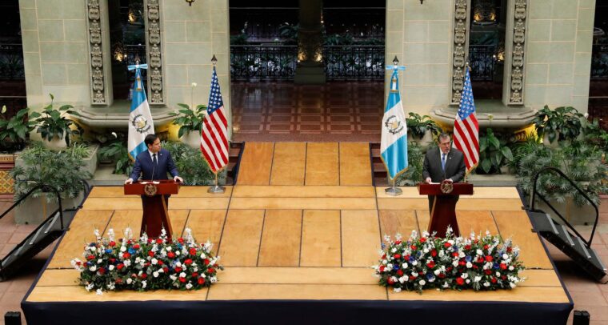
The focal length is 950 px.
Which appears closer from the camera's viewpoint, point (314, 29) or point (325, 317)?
point (325, 317)

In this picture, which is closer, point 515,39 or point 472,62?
point 515,39

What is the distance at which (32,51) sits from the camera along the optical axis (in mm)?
17484

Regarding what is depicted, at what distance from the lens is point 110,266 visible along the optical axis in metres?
12.3

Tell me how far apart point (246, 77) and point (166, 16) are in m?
7.62

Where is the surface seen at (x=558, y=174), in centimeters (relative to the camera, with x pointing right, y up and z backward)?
(437, -21, -1633)

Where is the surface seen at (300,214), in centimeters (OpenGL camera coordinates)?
(-6, -83, -1505)

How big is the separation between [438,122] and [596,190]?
3.06m

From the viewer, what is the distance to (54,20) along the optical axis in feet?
56.5

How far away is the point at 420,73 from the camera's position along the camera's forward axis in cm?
1739

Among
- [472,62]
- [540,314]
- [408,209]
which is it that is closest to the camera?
[540,314]

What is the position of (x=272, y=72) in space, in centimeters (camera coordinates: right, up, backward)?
(-83, 236, -2492)

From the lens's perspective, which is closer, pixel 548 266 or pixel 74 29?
pixel 548 266

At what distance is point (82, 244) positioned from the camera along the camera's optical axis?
548 inches

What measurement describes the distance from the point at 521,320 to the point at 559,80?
6765 millimetres

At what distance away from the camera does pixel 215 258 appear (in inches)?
503

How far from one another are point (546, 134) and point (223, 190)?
6.03 meters

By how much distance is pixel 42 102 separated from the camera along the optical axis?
58.0 feet

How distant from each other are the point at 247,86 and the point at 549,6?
29.5 feet

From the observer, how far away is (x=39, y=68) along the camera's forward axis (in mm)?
17562

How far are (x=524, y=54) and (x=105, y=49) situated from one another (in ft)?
25.1

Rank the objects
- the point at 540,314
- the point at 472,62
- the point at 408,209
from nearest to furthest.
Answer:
the point at 540,314 < the point at 408,209 < the point at 472,62

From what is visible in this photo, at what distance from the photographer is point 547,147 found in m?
17.1
